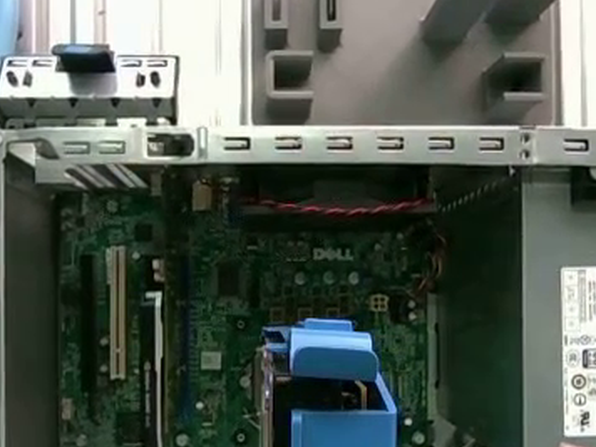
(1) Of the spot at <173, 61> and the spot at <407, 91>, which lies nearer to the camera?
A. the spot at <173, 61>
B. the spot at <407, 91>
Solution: A
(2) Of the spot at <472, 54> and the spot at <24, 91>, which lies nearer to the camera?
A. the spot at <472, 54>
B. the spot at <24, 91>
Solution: B
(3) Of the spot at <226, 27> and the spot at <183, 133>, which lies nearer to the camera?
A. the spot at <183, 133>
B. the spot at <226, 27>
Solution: A
